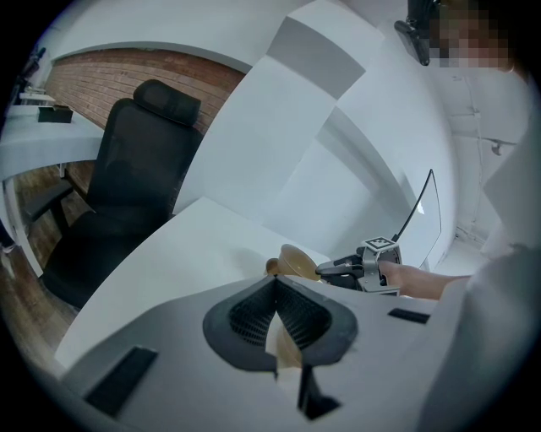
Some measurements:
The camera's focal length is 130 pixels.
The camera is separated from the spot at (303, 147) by 517 mm.
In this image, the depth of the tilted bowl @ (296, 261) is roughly 325 mm.
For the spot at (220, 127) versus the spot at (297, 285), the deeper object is the spot at (220, 127).
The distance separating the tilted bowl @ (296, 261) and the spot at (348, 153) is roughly 793 mm.
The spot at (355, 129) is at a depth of 562 mm.
